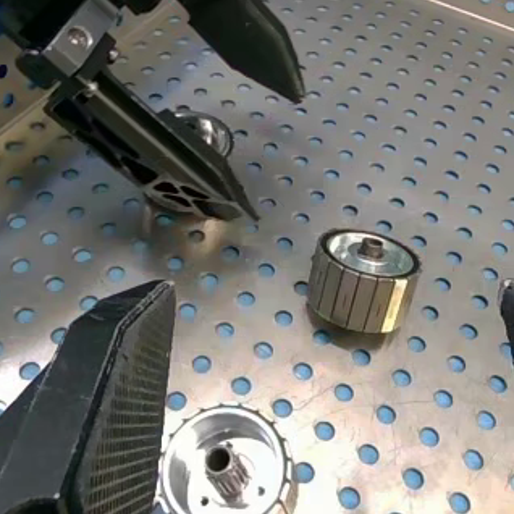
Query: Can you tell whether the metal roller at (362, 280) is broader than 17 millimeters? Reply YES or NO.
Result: YES
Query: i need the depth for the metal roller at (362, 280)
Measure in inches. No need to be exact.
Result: approx. 8 inches
